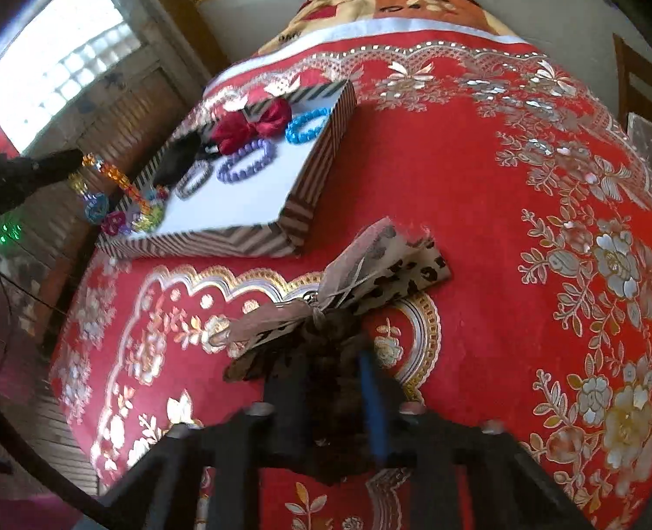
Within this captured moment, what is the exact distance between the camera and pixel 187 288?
0.673 feet

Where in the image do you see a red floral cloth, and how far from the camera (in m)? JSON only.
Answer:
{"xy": [521, 190], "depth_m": 0.150}

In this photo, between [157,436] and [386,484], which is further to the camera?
[157,436]

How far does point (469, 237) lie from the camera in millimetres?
146

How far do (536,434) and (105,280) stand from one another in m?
0.474

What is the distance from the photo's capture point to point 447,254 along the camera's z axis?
14.5cm

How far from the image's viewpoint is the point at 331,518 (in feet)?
0.287

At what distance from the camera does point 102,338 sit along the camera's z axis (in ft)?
0.748

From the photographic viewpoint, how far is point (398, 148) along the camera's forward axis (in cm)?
21.1

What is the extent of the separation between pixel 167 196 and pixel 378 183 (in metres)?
0.287

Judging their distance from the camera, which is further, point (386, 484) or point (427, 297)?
point (427, 297)

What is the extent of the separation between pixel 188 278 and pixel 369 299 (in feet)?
0.525

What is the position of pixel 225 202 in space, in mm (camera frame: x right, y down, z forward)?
(-99, -63, 248)

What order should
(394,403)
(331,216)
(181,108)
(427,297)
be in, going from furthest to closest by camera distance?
(181,108) → (331,216) → (427,297) → (394,403)

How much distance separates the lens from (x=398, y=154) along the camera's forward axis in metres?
0.206

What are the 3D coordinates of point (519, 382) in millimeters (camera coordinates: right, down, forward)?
(94, 55, 95)

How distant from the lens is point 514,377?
9.8 centimetres

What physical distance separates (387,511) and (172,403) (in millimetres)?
158

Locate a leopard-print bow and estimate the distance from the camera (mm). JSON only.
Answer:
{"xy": [370, 268], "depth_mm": 135}
